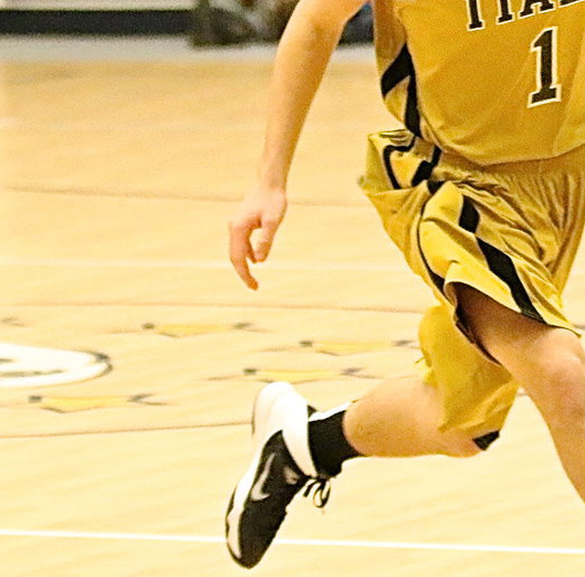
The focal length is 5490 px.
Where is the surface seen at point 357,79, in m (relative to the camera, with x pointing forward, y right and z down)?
(29.87, 0.36, -1.14)

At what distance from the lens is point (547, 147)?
28.5 feet

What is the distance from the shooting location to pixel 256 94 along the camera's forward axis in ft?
92.2

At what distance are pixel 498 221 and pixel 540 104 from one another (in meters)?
0.24

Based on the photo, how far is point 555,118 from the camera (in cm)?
868

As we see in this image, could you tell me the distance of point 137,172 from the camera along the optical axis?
21.8m

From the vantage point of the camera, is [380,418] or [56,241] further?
[56,241]

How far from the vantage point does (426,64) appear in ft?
28.4

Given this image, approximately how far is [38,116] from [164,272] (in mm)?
9478

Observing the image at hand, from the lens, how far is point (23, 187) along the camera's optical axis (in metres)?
21.1

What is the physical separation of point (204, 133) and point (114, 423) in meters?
12.1

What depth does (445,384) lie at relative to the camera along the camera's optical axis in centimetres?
873

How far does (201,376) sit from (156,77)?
55.3 ft

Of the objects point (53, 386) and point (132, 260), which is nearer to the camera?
point (53, 386)

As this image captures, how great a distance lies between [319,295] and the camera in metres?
15.7

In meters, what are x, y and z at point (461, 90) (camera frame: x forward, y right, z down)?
(8.64, 0.27, -0.31)

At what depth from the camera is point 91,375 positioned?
13.5m

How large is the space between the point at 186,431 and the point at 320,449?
2.70 meters

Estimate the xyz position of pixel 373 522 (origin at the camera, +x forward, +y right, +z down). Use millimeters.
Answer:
(10523, 155, 448)

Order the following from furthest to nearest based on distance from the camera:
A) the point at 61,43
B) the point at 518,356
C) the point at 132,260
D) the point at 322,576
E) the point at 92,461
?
1. the point at 61,43
2. the point at 132,260
3. the point at 92,461
4. the point at 322,576
5. the point at 518,356

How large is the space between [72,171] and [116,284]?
567 centimetres

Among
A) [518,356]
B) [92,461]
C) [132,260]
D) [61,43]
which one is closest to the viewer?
[518,356]

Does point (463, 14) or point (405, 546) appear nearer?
point (463, 14)
